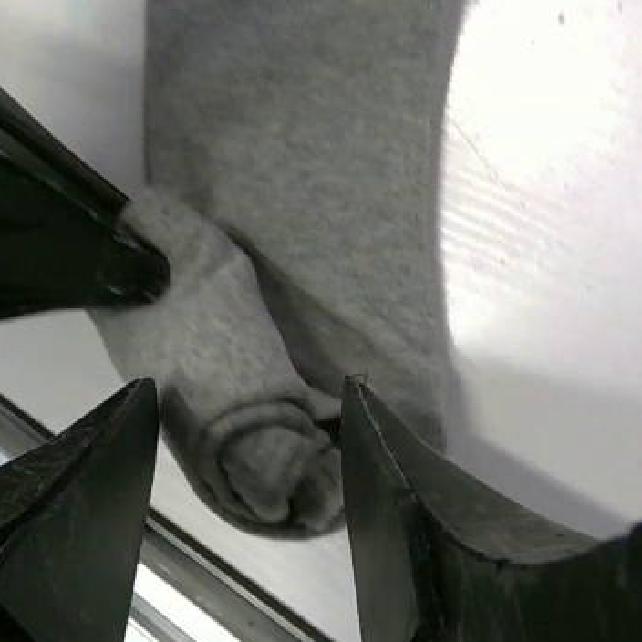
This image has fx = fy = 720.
**Question:** is the metal rail @ (x=205, y=610) left of the jaws
Write 1 for yes and 0 for no.
**Answer:** 1

**Question:** The metal rail @ (x=205, y=610) is how far from the camera? Answer in a sentence.
**Answer:** Along the camera's viewing axis, the metal rail @ (x=205, y=610) is 20.1 cm out.

